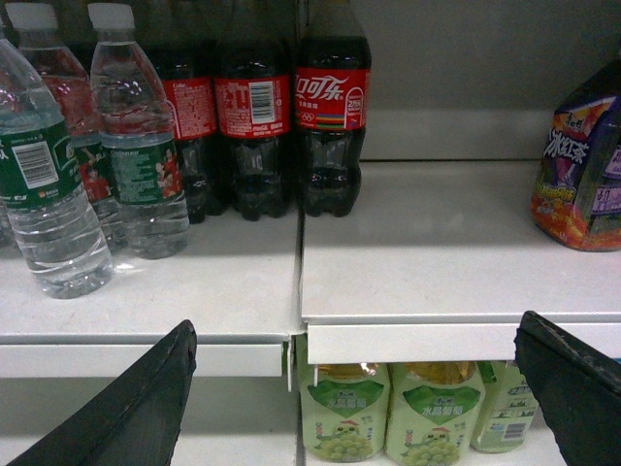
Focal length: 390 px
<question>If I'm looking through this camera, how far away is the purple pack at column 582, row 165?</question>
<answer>14.0 inches or so.</answer>
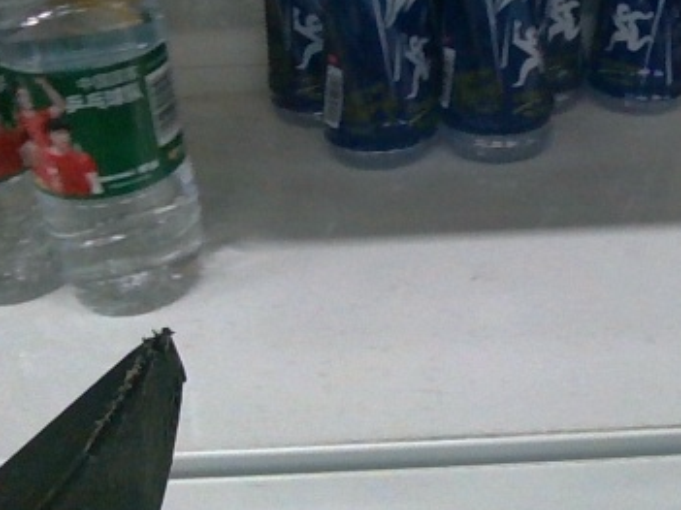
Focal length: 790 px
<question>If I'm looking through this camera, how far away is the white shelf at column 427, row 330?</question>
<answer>13.1 inches or so.</answer>
